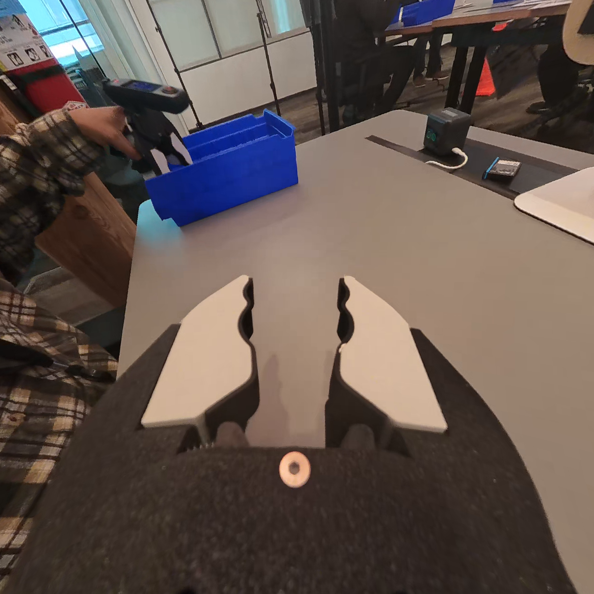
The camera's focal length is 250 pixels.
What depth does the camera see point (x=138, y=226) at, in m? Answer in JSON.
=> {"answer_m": 0.547}
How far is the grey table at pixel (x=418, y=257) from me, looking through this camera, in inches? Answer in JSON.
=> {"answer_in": 12.8}
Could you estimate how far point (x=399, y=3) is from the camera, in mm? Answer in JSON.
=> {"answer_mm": 1743}
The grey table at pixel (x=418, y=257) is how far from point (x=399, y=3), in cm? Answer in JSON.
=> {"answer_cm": 251.5}
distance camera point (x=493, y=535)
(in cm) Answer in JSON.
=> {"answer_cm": 4.2}
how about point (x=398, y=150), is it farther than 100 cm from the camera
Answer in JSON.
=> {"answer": false}
